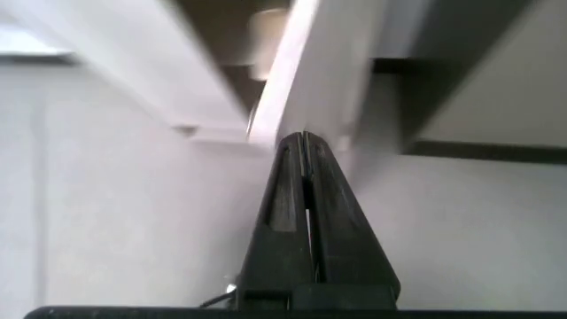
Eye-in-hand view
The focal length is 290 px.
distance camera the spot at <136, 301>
89.8 cm

